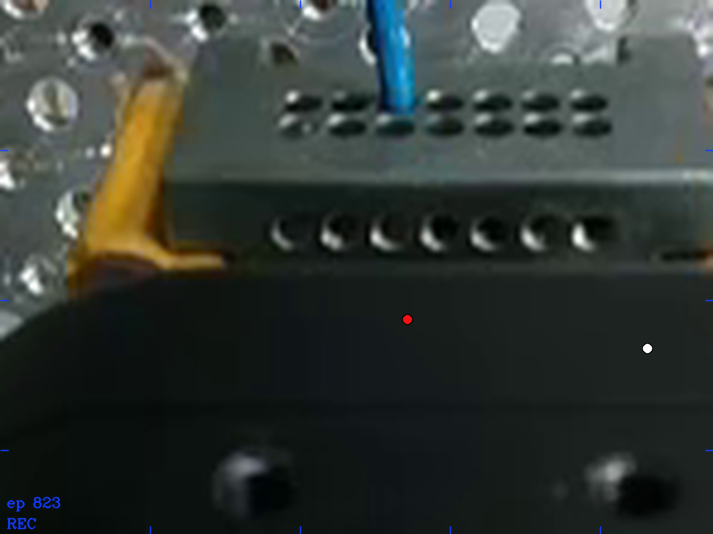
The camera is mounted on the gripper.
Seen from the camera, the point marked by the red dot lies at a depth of 8.9 cm.
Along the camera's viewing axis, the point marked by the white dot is 8.6 cm out.
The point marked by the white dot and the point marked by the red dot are 1.5 cm apart.
